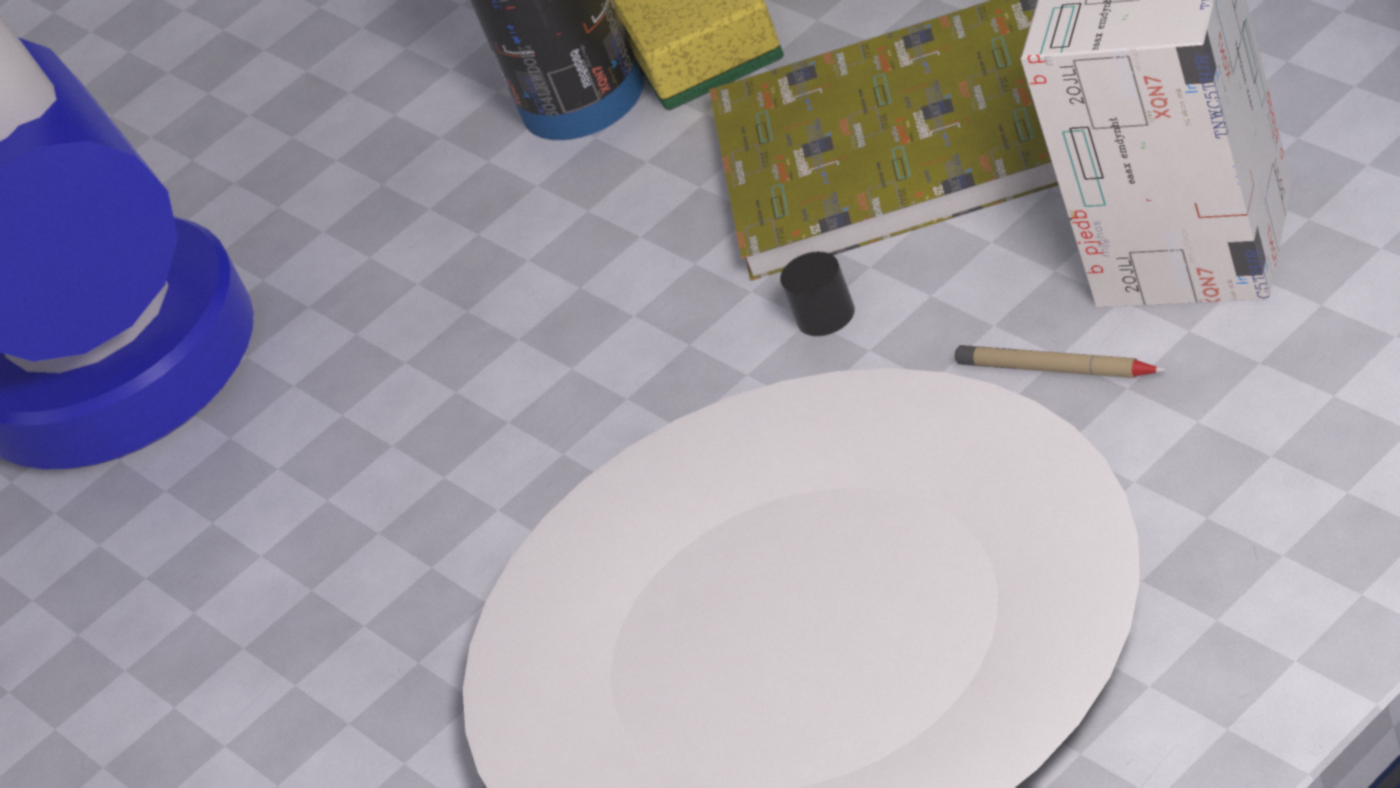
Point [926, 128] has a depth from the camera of 145 cm.
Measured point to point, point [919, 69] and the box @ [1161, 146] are 22 cm apart.
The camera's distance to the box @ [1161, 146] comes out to 128 cm.
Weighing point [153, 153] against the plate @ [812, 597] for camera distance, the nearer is the plate @ [812, 597].
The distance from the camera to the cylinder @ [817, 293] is 137 cm.
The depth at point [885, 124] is 146 cm.
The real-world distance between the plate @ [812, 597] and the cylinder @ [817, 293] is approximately 15 cm.
